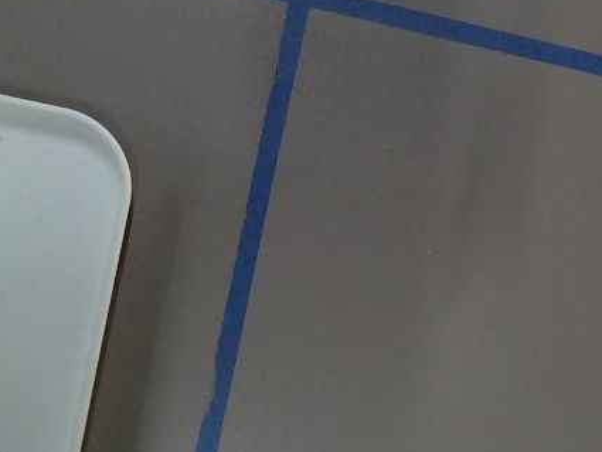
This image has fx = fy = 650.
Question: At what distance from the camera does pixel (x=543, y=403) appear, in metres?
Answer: 0.318 metres

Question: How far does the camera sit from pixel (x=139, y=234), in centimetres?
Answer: 30.7 centimetres

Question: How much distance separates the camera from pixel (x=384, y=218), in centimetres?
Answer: 31.5 centimetres

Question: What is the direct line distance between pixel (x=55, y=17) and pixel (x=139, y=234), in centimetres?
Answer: 10.7 centimetres

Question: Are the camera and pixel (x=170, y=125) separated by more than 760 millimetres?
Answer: nope

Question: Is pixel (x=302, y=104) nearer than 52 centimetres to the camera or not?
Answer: yep

